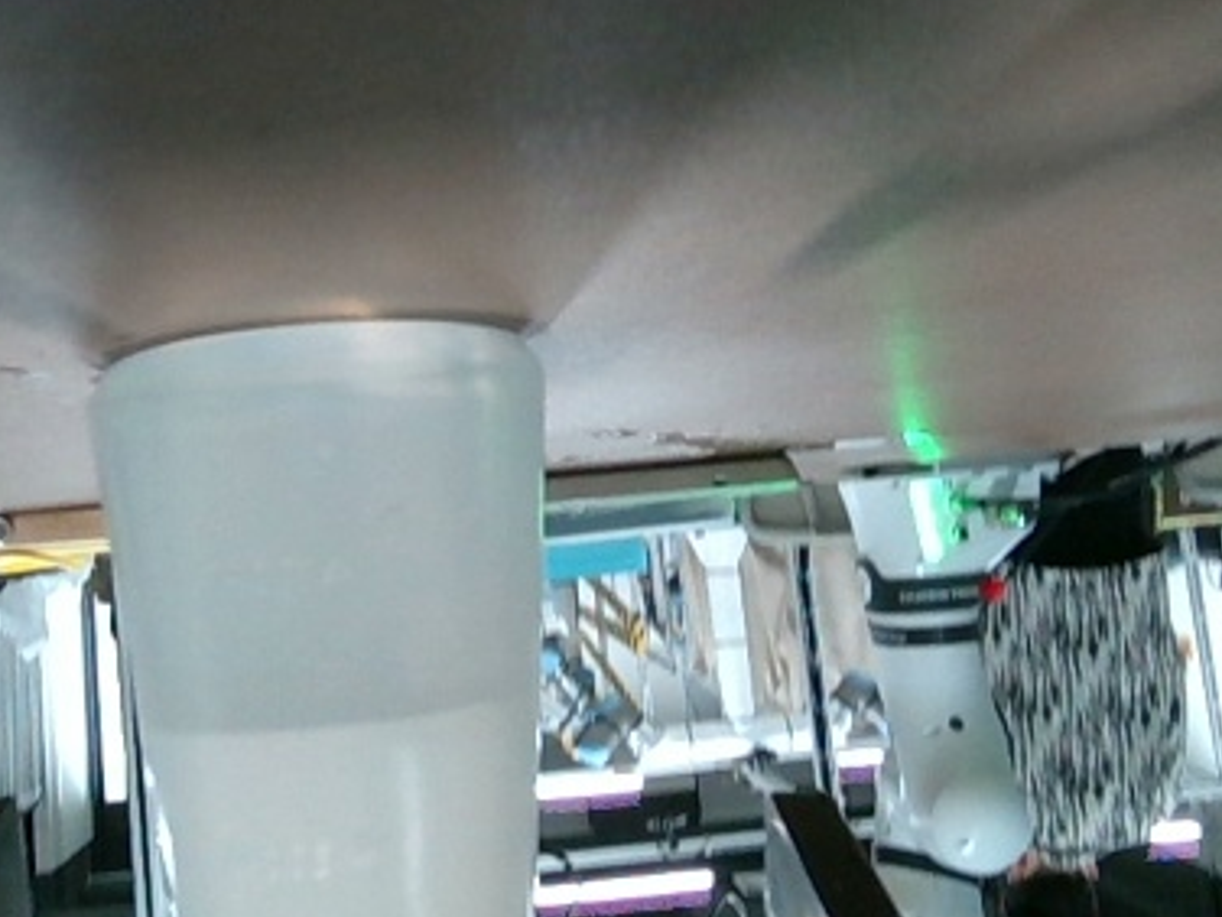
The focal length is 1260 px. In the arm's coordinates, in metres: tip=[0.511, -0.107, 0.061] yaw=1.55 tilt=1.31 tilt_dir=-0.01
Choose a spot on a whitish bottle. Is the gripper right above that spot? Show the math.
Whitish bottle: pixel (329, 733)
Going straight down, the gripper lands at: (386, 612)
Gap right in the image ≈ -0.009 m
Gap up in the image ≈ -0.004 m
Image right, in the arm's axes = (cos(yaw), sin(yaw)) = (cos(1.55), sin(1.55)) = (0.021, 1.000)
Image up, in the arm's axes = (-sin(yaw), cos(yaw)) = (-1.000, 0.021)
Move = gap right × image right + gap up × image up = -0.009 × (0.021, 1.000) + (-0.004) × (-1.000, 0.021) = (0.004, -0.009) m
Target = tip + move = (0.511, -0.107) + (0.004, -0.009) = (0.515, -0.116) m
Length of the move = √(0.004² + (-0.009)²) = 0.010 m
Lined up (within 0.02 m)? 0.010 < 0.02, so yes
